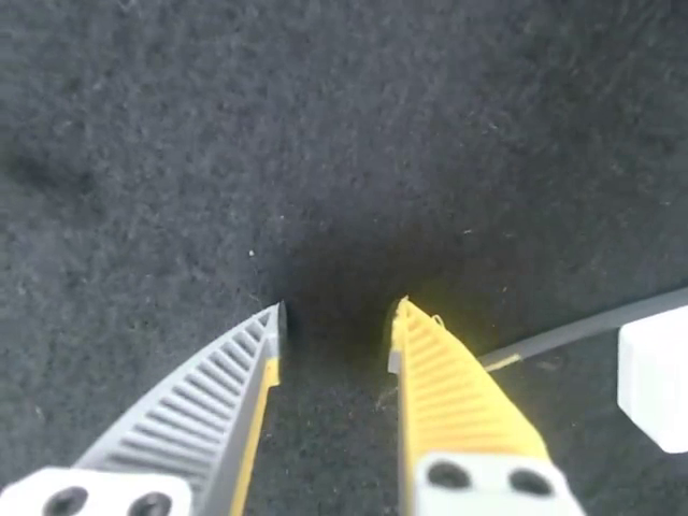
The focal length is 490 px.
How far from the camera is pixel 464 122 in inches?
3.75

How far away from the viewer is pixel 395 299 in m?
0.110

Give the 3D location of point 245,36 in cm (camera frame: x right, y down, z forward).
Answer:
(-1.5, -3.8, 8.7)

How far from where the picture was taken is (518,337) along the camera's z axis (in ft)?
0.379

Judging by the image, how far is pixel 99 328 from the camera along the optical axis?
109mm

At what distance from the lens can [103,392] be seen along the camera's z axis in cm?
11.6

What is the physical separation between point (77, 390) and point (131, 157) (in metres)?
0.059

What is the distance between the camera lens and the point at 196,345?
11.2cm

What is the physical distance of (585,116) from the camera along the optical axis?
3.79 inches

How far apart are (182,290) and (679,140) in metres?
0.108

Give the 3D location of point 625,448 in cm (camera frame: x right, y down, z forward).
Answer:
(7.9, 5.3, 13.2)

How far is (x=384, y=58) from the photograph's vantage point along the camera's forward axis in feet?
0.295

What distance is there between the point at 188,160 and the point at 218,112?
0.011 m

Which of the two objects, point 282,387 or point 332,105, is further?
point 282,387

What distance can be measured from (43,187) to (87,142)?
1.3 cm

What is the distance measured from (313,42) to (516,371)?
0.290ft

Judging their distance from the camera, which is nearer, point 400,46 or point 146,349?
point 400,46

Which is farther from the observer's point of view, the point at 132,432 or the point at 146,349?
the point at 146,349

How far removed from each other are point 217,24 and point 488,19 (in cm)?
4.8

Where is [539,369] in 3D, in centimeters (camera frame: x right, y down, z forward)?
(5.1, 2.9, 12.0)

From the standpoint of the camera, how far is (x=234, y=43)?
8.8cm
